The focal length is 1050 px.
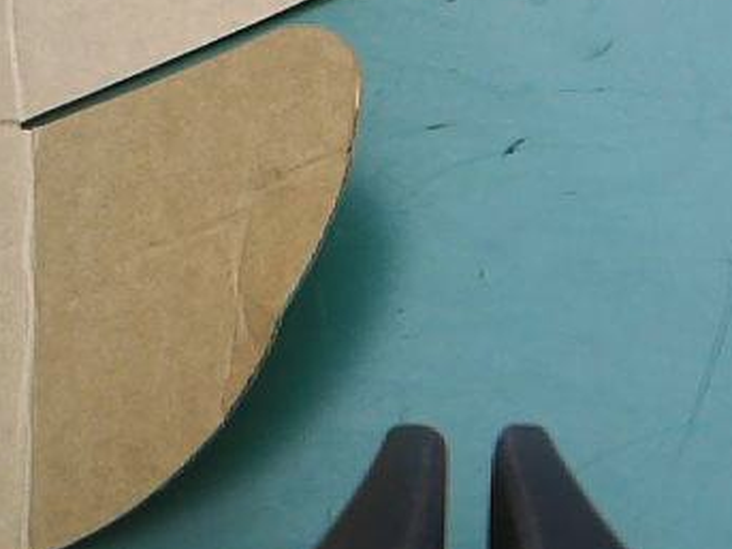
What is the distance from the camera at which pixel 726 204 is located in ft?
0.745

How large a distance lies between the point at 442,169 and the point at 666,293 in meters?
0.057

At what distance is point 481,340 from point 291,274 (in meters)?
0.042

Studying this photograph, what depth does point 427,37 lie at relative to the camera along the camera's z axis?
0.247 m

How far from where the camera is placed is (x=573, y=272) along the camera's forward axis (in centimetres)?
22.6

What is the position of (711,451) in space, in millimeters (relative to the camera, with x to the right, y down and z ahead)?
(70, 36, 211)

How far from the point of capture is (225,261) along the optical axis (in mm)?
235

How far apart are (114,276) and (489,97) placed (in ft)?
0.305

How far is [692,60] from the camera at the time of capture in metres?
0.239

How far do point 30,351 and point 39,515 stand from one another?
3.4 centimetres

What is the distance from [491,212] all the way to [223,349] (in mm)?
65

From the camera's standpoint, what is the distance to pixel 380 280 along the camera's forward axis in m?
0.230

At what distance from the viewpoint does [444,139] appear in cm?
23.9

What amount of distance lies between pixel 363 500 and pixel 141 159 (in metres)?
0.161

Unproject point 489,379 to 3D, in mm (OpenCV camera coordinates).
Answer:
(26, 22, 220)

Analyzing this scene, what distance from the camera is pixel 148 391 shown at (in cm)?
22.7

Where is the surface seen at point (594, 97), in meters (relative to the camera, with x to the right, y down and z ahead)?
(0.053, -0.041, 0.238)

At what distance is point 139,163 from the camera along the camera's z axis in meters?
0.244
